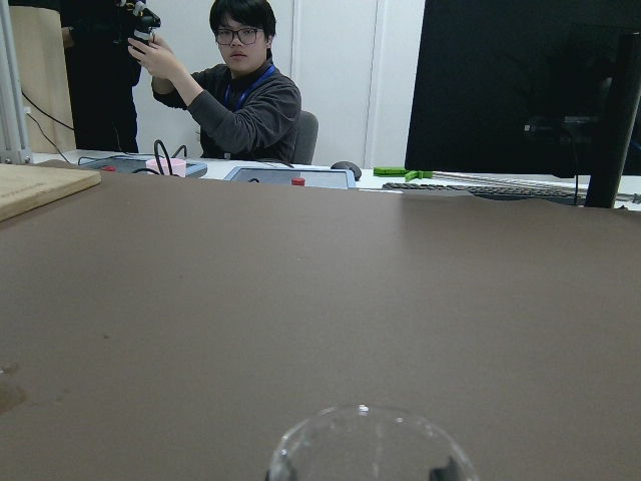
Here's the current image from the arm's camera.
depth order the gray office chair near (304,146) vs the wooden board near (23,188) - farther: The gray office chair
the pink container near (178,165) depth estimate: 36 inches
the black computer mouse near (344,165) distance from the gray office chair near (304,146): 21 inches
